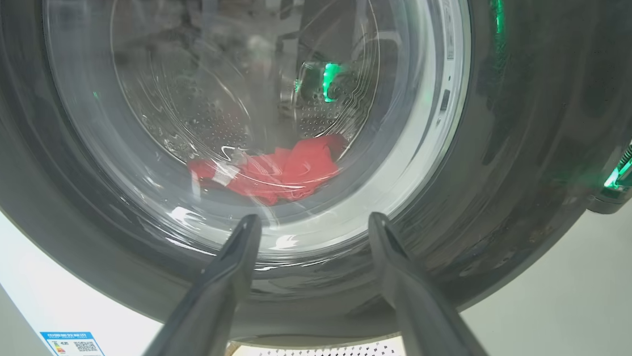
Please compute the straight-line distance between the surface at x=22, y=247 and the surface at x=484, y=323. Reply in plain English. Straight line: 76.3 centimeters.
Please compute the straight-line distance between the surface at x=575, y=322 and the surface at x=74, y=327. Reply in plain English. Straight line: 94.0 centimeters.
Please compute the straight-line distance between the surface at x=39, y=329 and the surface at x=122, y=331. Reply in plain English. Straight line: 10.4 centimeters.
